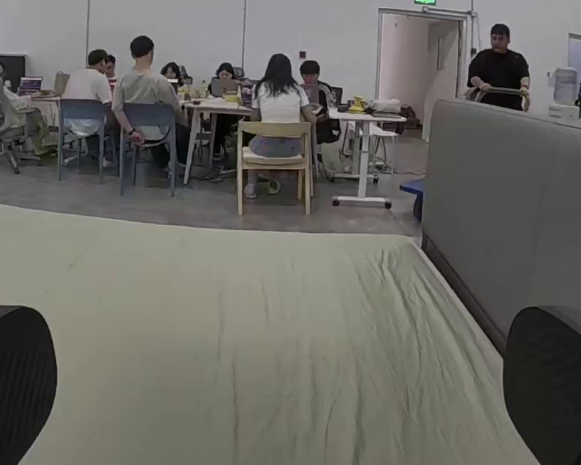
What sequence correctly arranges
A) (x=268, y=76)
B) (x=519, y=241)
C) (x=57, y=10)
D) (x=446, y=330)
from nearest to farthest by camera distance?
(x=519, y=241) → (x=446, y=330) → (x=268, y=76) → (x=57, y=10)

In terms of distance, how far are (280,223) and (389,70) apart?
428.8cm

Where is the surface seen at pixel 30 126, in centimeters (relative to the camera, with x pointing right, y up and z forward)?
(-287.9, 101.5, 378.0)

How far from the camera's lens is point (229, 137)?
179.64 inches

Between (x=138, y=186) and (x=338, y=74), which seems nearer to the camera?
(x=138, y=186)

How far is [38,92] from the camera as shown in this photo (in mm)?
3793

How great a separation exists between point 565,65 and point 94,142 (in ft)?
24.488

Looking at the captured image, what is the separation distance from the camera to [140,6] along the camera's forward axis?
5.152 m

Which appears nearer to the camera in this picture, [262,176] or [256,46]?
[262,176]

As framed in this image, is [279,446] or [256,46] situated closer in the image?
[279,446]

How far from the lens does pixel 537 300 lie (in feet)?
2.305

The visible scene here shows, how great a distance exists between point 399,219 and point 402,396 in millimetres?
2505

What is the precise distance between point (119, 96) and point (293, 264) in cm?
247.2

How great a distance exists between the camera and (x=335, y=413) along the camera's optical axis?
703 millimetres

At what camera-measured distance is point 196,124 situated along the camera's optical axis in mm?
3620

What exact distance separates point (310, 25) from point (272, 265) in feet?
16.967

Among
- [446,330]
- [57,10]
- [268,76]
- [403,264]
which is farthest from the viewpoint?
[57,10]

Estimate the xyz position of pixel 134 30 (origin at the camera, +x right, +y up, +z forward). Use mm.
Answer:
(-2410, 2954, 5295)

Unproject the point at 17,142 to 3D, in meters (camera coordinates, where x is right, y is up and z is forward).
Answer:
(-3.180, 0.862, 3.949)

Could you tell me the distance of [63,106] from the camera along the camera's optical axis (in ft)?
10.601

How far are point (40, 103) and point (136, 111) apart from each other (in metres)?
1.932

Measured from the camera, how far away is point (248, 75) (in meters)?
5.622

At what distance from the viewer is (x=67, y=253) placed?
1.170 meters
